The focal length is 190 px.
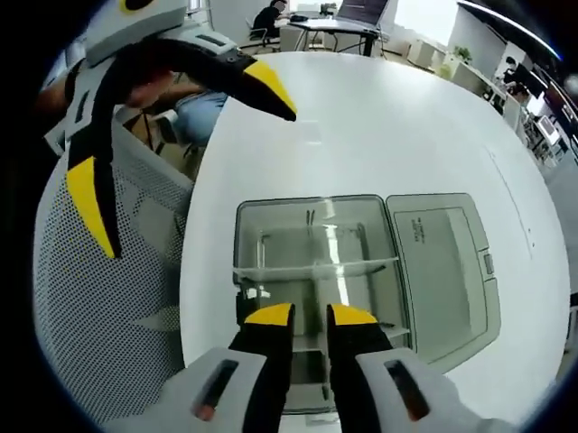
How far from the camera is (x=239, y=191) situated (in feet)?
0.67

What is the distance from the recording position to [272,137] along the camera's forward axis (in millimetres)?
241

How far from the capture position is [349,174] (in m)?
0.21

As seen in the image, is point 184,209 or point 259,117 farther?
point 259,117

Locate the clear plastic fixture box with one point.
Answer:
[271, 225]

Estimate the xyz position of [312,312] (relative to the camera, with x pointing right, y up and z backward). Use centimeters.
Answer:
(0.7, -7.9, -15.1)

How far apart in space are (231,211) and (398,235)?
0.16m

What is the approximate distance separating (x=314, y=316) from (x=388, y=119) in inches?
12.39

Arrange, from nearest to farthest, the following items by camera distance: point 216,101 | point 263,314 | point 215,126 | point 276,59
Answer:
point 263,314 < point 215,126 < point 276,59 < point 216,101

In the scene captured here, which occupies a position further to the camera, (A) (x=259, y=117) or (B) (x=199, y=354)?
(A) (x=259, y=117)

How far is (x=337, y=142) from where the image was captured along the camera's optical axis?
0.782 ft

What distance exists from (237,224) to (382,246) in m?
0.12

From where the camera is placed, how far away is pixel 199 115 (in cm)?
64.1

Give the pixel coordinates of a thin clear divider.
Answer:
[316,267]

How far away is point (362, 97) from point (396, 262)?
0.32 m

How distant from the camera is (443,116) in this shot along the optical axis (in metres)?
0.30

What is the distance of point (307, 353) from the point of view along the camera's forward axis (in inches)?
5.25

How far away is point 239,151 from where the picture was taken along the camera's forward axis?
23.1 centimetres

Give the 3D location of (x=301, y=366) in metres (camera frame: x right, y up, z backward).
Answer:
(-0.003, -0.125, -0.128)
